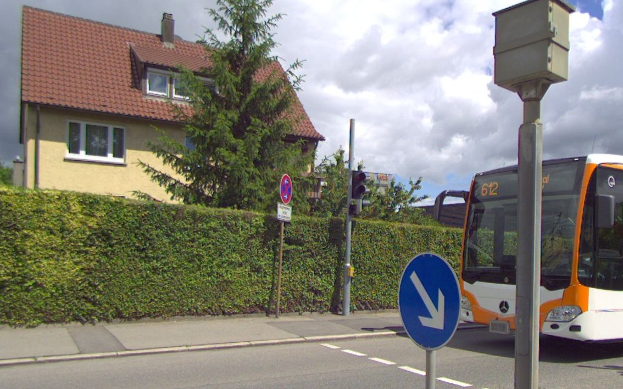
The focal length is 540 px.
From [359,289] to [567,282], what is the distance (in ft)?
18.0

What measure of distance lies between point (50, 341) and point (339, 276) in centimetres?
607

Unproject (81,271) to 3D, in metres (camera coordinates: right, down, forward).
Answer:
(-3.97, 1.29, 9.42)

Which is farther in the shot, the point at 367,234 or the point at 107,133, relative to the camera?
the point at 107,133

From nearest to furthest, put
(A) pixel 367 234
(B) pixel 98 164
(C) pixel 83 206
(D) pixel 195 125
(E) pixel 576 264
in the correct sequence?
(E) pixel 576 264
(C) pixel 83 206
(A) pixel 367 234
(D) pixel 195 125
(B) pixel 98 164

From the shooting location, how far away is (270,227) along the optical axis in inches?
449

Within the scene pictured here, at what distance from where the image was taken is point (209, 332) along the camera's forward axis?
8.86m

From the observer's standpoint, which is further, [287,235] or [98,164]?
[98,164]

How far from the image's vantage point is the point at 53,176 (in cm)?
2116

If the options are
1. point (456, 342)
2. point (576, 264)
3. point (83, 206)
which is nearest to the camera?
point (576, 264)

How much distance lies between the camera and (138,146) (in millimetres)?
22752

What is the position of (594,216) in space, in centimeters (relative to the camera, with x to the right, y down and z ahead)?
(413, 30, 774)

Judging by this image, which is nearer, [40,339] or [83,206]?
[40,339]

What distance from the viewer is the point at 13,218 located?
893 centimetres

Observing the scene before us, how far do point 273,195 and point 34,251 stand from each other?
579 centimetres

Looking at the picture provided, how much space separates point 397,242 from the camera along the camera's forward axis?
13012mm

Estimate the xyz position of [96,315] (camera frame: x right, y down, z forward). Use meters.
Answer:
(-3.78, 2.06, 9.55)

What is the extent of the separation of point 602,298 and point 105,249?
816 centimetres

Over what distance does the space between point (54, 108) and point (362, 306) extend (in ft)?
50.0

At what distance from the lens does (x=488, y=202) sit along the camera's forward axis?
31.5 ft

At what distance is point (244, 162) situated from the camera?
13.7 meters

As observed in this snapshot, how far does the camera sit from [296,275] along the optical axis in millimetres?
11563

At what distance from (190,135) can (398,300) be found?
43.3 ft
